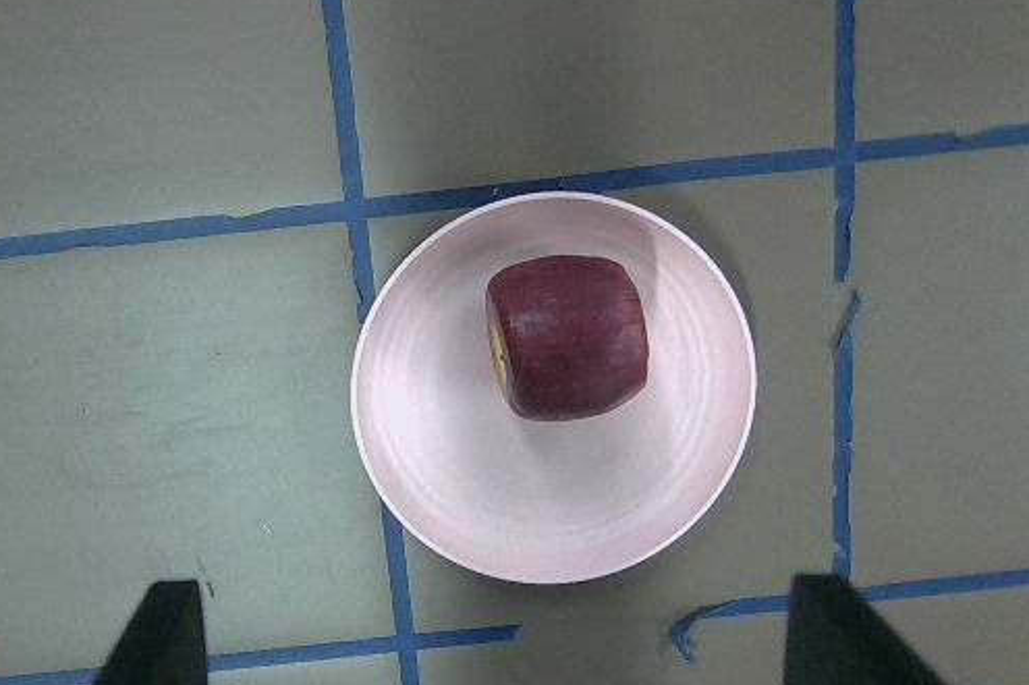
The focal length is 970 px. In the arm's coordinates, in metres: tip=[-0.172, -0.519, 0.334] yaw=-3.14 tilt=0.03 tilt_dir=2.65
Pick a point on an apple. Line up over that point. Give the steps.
Apple: at (569, 349)
Going straight down, the gripper lands at: (441, 298)
Offset right in the picture ≈ 0.053 m
Offset up in the picture ≈ -0.012 m
Picture right, in the arm's axes = (cos(yaw), sin(yaw)) = (cos(-3.14), sin(-3.14)) = (-1.000, -0.002)
Picture up, in the arm's axes = (-sin(yaw), cos(yaw)) = (0.002, -1.000)
Move = offset right * picture right + offset up * picture up = 0.053 * (-1.000, -0.002) + (-0.012) * (0.002, -1.000) = (-0.053, 0.012) m
Target = tip + move = (-0.172, -0.519) + (-0.053, 0.012) = (-0.225, -0.507) m
Distance to move = sqrt((-0.053)^2 + 0.012^2) = 0.054 m
Already lined up (within 0.02 m)? 0.054 >= 0.02, so no
